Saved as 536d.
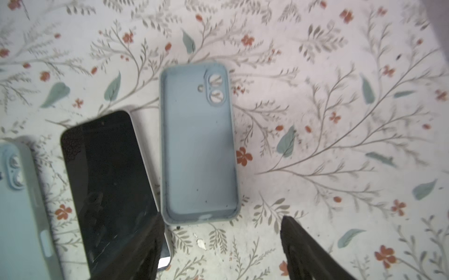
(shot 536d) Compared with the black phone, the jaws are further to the right in the image.
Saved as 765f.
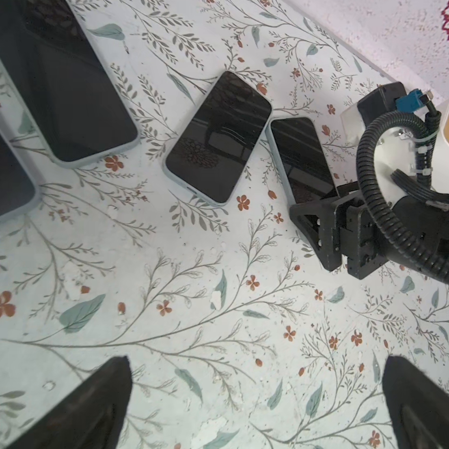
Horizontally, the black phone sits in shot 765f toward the right.
